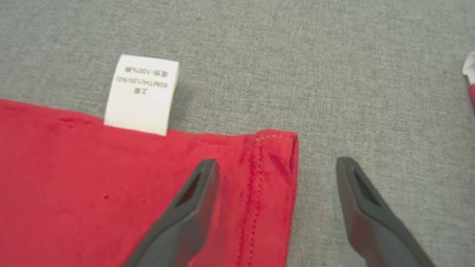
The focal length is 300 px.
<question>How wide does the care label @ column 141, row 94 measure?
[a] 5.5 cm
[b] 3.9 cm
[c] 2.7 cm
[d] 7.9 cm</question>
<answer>c</answer>
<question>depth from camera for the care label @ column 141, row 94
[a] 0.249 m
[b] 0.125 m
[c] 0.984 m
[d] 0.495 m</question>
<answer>b</answer>
